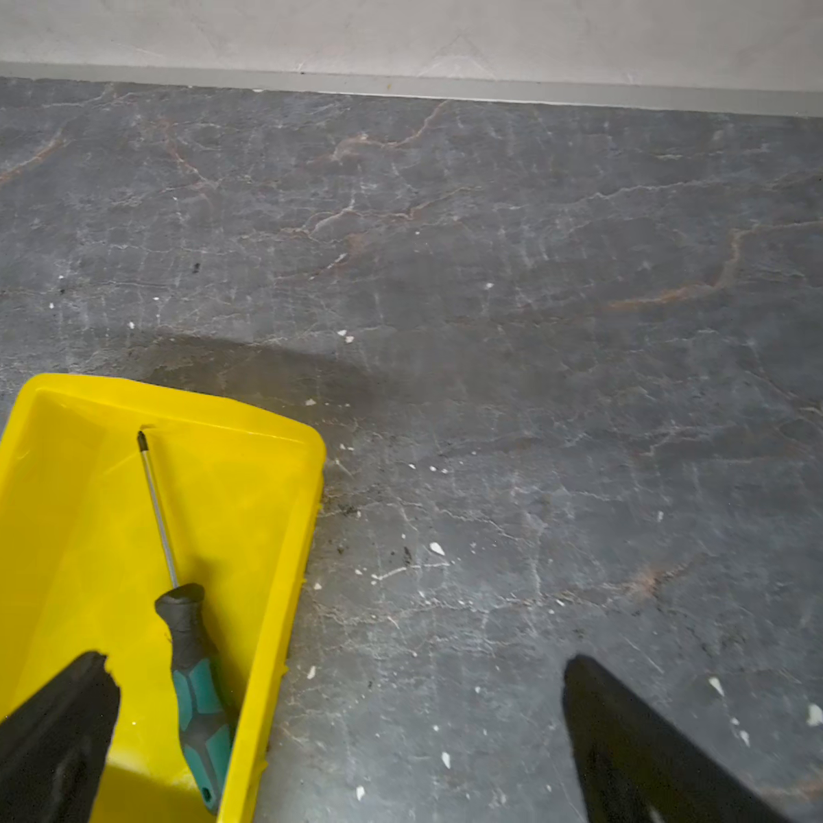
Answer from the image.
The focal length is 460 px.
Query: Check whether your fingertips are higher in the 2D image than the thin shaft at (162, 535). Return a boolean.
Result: false
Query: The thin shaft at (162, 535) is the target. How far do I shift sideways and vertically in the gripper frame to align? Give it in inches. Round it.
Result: left: 5 in, down: 4 in
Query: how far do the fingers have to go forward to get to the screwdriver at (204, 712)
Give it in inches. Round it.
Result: 4 in
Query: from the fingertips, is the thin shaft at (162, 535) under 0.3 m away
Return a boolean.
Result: true
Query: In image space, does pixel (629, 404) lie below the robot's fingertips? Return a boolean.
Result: false
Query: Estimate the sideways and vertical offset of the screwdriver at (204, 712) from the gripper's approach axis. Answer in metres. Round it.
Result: left: 0.08 m, down: 0.16 m
